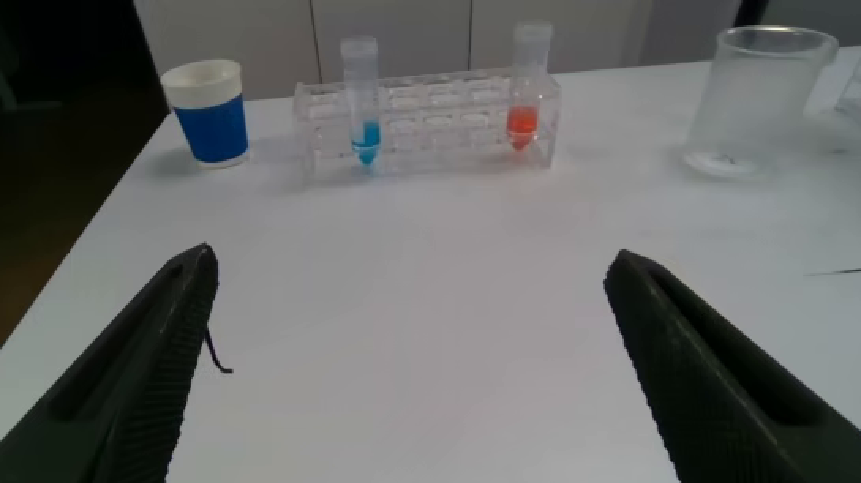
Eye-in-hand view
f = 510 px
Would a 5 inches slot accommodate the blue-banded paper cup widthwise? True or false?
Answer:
true
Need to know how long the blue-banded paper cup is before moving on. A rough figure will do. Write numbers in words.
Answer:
four inches
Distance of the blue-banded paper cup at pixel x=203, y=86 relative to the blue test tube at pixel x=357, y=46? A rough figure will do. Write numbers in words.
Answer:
six inches
